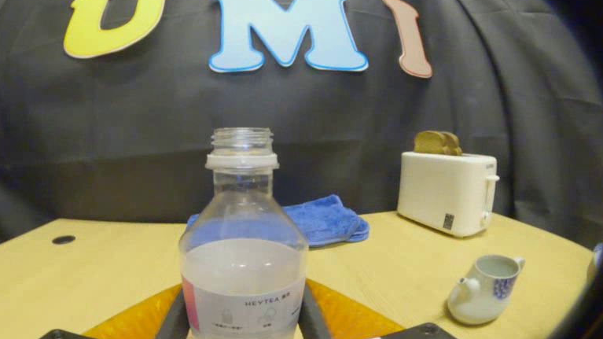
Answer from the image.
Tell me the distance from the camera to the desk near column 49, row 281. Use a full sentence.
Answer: Measured from the camera, the desk near column 49, row 281 is 19cm away.
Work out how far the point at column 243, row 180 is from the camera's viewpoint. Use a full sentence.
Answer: The estimated depth of the point at column 243, row 180 from the camera is 10cm.
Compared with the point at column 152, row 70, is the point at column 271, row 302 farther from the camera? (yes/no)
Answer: no
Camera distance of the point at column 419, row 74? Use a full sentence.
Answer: Judging by eye, the point at column 419, row 74 is 62cm from the camera.
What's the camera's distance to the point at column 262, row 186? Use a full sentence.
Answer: The point at column 262, row 186 appears at a camera distance of 11cm.
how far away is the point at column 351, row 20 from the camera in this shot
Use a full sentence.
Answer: The range from the camera to the point at column 351, row 20 is 55cm.
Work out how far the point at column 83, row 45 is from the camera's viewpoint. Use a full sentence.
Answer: Measured from the camera, the point at column 83, row 45 is 37cm away.
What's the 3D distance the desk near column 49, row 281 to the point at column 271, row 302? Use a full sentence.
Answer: The distance from the desk near column 49, row 281 to the point at column 271, row 302 is 38cm.
